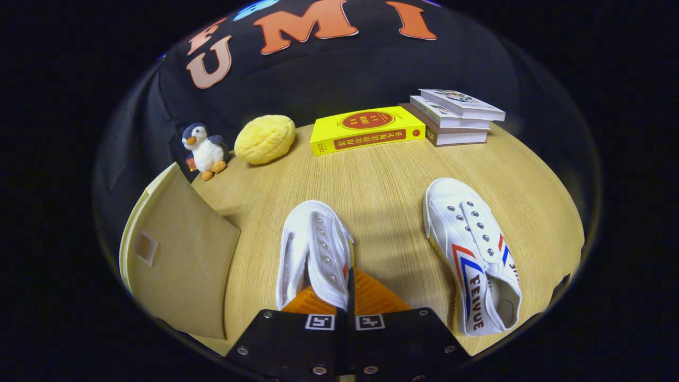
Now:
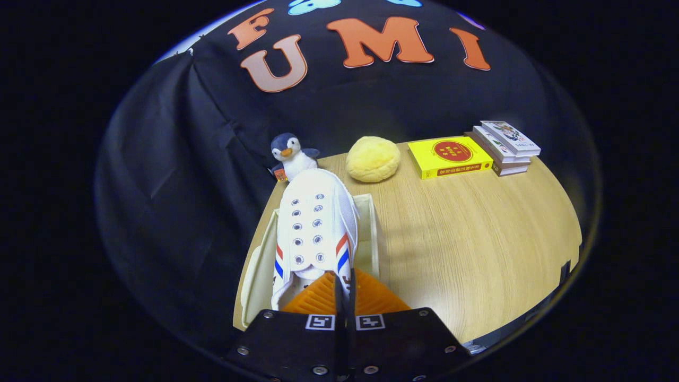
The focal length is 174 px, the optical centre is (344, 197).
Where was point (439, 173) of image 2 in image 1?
[338, 145]
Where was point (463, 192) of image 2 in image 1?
[367, 167]
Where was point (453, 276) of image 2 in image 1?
hidden
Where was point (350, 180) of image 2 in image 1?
[246, 164]
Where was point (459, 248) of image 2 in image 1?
hidden
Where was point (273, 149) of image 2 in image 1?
[182, 139]
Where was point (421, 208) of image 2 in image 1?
[295, 189]
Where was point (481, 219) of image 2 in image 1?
[386, 205]
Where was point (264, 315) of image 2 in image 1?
on the gripper
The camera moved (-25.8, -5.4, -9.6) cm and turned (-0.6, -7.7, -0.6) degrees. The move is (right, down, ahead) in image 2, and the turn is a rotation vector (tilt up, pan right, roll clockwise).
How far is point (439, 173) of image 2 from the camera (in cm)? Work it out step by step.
In image 1: (338, 145)
Lens distortion: too large to triangulate
Estimated depth ≈ 48.3 cm
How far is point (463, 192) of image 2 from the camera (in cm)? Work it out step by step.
In image 1: (367, 167)
Lens distortion: too large to triangulate
Estimated depth ≈ 42.4 cm
